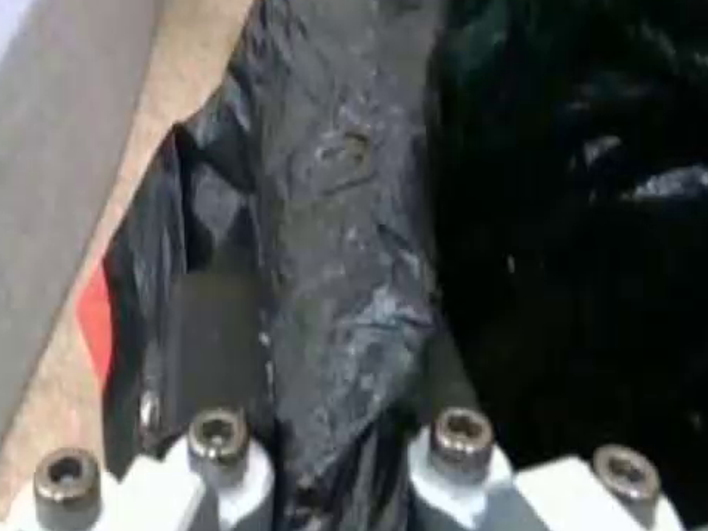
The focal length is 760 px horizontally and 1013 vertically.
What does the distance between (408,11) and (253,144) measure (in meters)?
0.030

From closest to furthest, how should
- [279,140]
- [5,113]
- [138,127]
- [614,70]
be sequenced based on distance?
[279,140], [614,70], [5,113], [138,127]

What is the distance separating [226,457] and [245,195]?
4.8cm

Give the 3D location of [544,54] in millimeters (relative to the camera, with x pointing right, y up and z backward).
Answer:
(43, 37, -186)

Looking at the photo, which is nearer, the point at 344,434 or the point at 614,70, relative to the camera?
the point at 344,434

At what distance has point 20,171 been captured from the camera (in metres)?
0.524

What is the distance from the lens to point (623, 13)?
0.186 m

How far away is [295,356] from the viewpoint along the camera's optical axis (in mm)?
99

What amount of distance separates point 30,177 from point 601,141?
45.4 centimetres

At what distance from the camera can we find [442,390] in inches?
3.93

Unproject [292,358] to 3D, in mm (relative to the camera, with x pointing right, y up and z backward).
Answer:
(-8, -9, -99)

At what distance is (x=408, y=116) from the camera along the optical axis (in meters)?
0.115

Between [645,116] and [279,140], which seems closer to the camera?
[279,140]

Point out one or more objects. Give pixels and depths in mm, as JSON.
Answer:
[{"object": "wrinkly black bag", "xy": [688, 90], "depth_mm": 192}]

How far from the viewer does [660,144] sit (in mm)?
200

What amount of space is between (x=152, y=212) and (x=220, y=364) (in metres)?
0.043

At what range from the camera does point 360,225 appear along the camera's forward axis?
0.349 feet

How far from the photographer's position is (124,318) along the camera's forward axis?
0.138 meters
